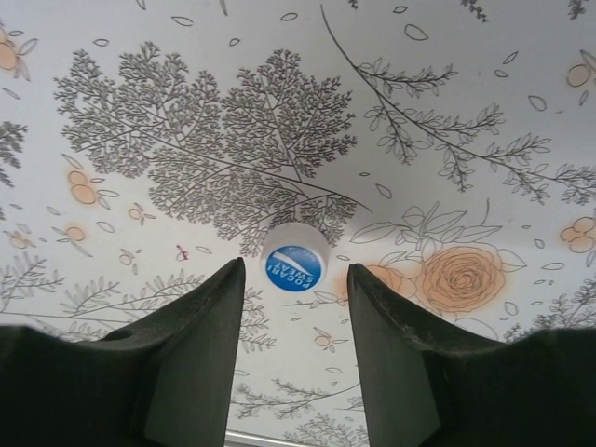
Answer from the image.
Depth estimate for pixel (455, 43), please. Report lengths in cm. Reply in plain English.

Roughly 12.5cm from the viewpoint.

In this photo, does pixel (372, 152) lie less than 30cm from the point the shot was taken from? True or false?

True

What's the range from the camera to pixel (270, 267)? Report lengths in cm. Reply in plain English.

Somewhere near 14.4cm.

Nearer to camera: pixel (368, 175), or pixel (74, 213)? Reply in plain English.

That would be pixel (368, 175).

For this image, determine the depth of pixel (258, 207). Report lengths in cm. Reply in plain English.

Estimated at 16.2cm.

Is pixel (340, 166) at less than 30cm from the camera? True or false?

True

